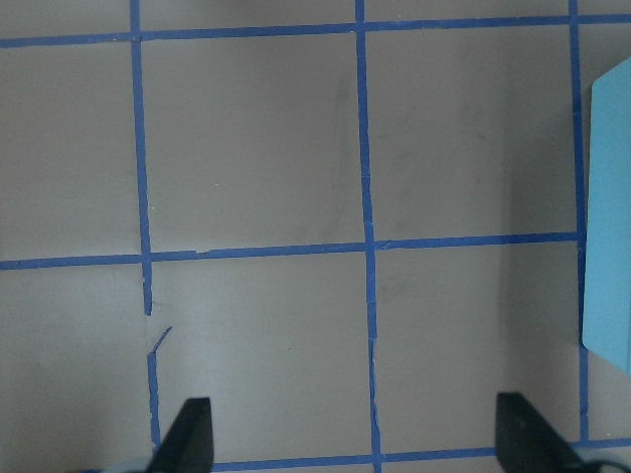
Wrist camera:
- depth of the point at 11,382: 517 mm
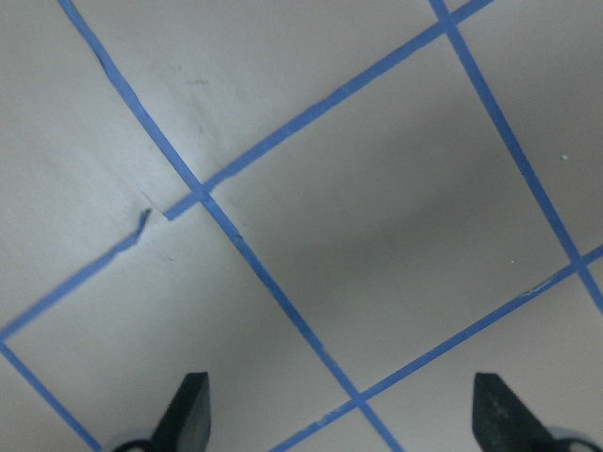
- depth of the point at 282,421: 426 mm
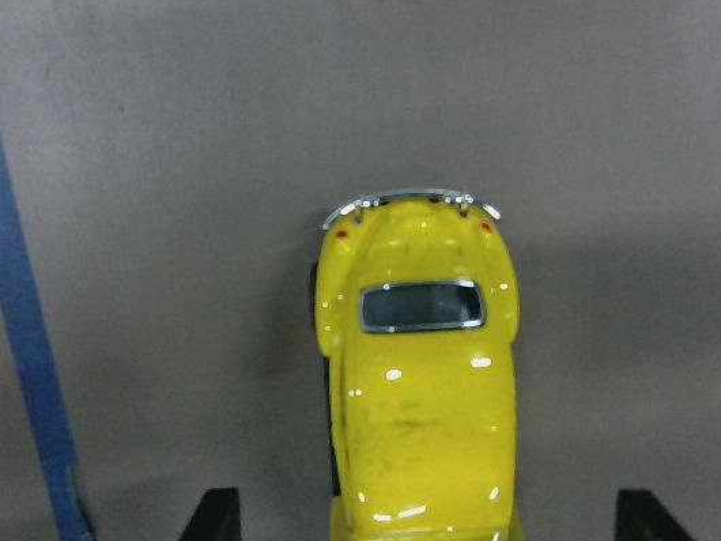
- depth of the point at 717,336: 165 mm
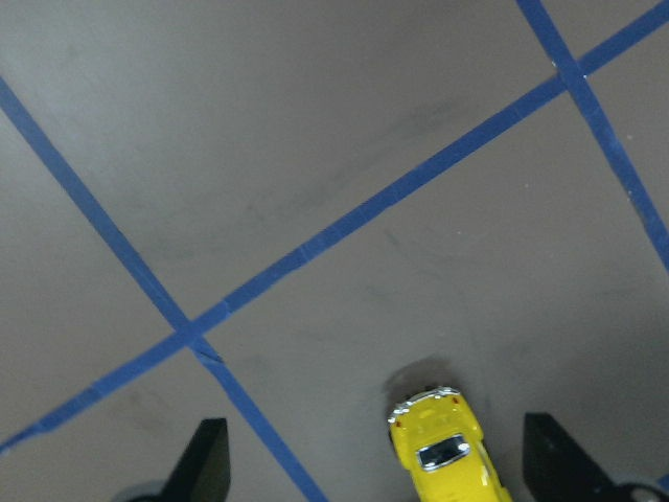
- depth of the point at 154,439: 278 mm
